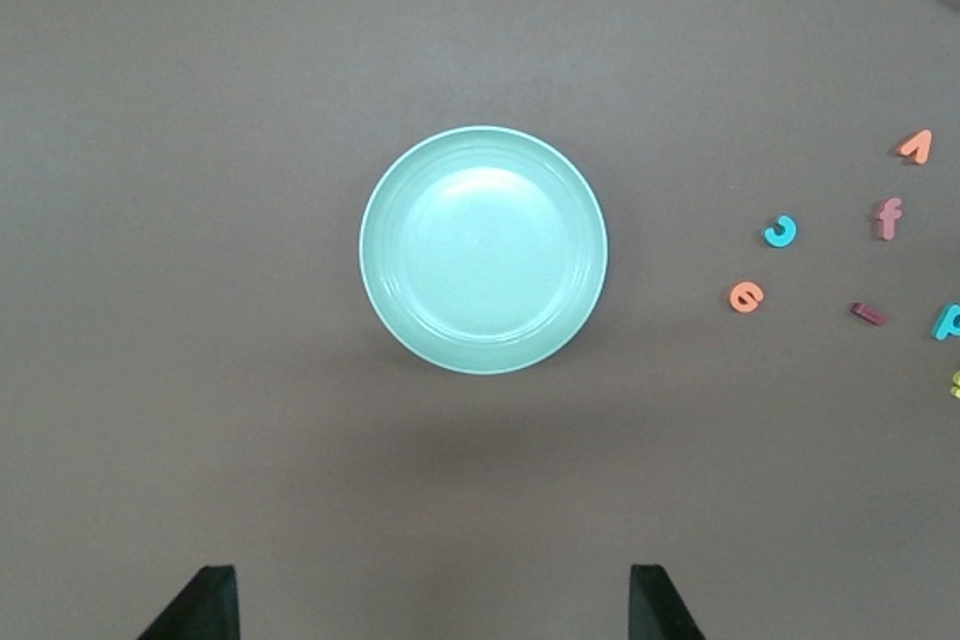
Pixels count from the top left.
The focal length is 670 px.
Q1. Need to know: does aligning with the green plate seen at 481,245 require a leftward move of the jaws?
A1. no

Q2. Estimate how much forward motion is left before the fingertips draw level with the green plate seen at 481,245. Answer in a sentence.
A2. To be level with the green plate seen at 481,245, the gripper must still advance 392 millimeters.

